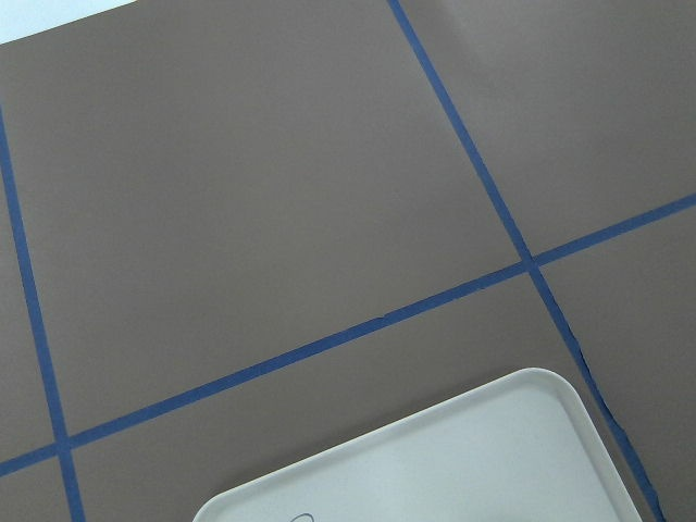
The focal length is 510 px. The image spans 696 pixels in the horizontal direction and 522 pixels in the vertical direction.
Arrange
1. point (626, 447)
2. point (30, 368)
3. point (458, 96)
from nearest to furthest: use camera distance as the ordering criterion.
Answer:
point (626, 447)
point (30, 368)
point (458, 96)

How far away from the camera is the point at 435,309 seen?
1.360ft

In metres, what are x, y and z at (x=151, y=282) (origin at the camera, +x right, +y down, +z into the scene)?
(-0.166, 0.015, 0.426)

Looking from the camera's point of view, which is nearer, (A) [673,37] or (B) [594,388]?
(B) [594,388]

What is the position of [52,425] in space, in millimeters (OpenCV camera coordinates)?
(-231, 126, 394)

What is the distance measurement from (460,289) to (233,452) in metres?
0.22

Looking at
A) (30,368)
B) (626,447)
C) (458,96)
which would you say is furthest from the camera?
(458,96)

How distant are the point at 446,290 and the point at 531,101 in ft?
0.66

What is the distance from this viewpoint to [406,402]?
1.290 ft

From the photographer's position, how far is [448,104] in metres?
0.47

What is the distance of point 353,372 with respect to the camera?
0.40m

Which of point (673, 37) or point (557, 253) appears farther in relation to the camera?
point (673, 37)

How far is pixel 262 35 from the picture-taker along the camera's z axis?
49.8 cm

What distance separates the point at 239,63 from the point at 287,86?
5.4cm

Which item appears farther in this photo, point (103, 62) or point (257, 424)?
point (103, 62)

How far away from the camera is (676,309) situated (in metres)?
0.41

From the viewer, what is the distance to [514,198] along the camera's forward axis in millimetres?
442

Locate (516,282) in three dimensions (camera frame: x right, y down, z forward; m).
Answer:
(0.139, 0.015, 0.420)

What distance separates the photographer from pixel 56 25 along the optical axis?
516 mm

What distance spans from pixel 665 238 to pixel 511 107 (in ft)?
0.57

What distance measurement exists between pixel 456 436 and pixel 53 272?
0.36 metres

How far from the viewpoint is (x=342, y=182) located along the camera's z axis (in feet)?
1.48

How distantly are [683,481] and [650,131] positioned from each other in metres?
0.30
